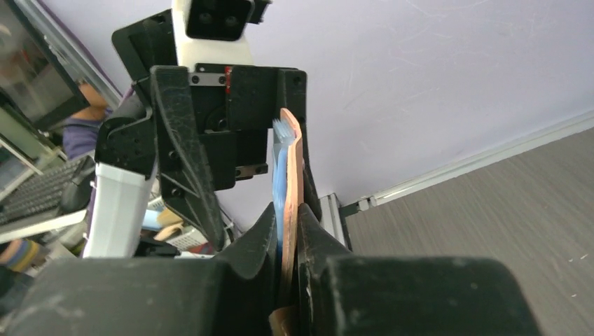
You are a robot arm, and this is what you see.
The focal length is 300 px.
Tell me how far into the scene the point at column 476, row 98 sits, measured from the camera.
I'd estimate 25.7in.
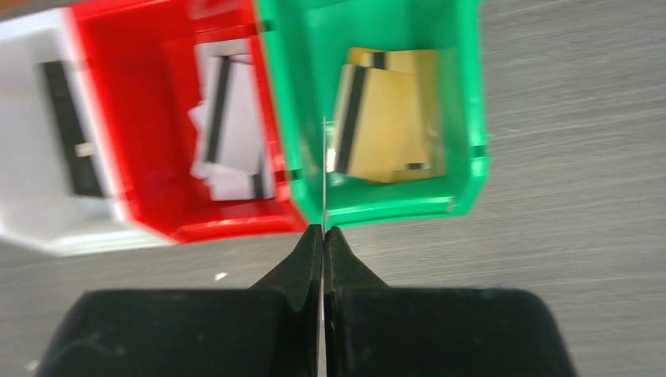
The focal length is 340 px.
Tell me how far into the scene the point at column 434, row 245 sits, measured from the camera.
I'd estimate 11.6in.
